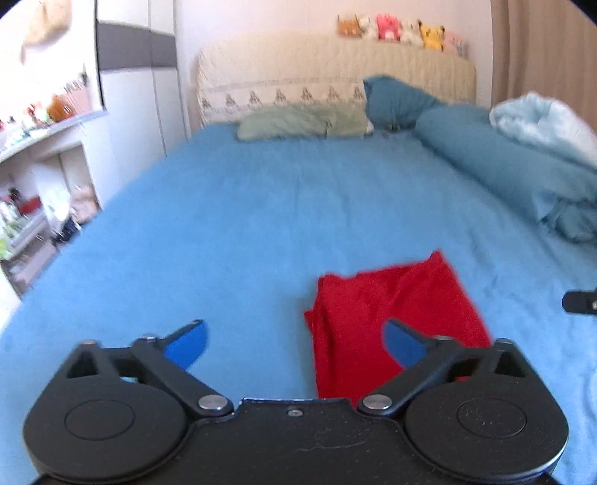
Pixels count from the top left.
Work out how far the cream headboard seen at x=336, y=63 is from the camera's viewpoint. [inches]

I'd say 52.0 in.

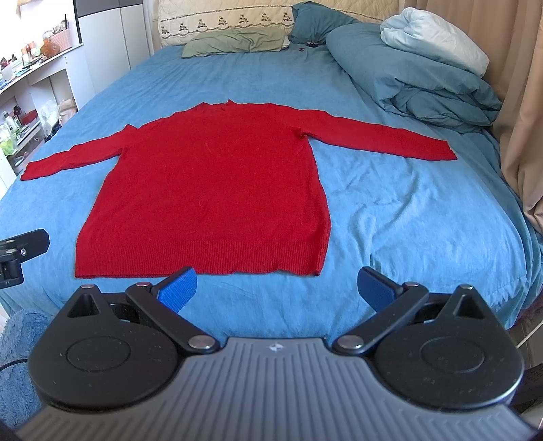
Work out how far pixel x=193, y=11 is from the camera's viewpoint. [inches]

I'd say 51.5 in.

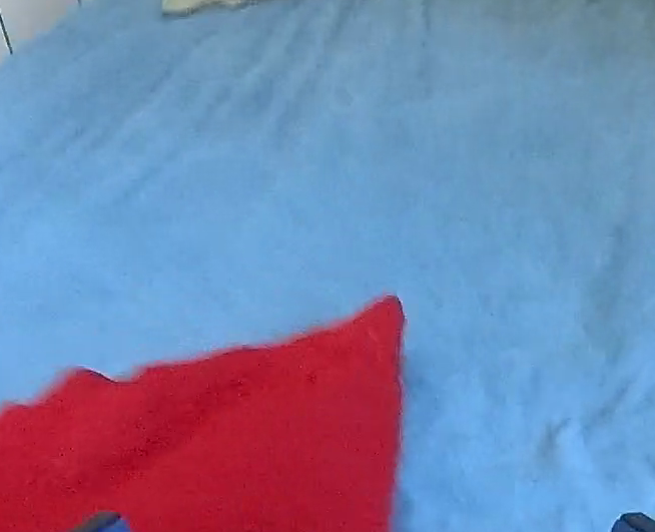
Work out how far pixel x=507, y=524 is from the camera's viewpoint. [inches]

I'd say 12.1 in.

